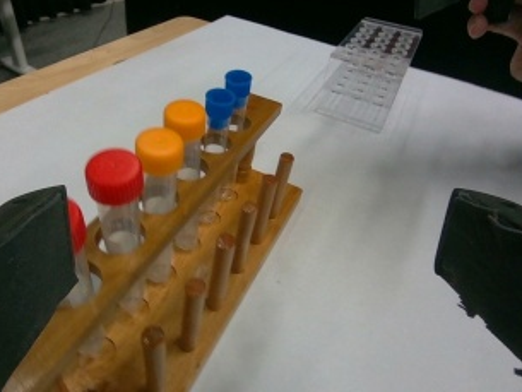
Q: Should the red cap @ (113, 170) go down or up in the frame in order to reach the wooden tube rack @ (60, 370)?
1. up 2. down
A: 2
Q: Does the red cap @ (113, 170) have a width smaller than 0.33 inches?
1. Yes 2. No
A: 2
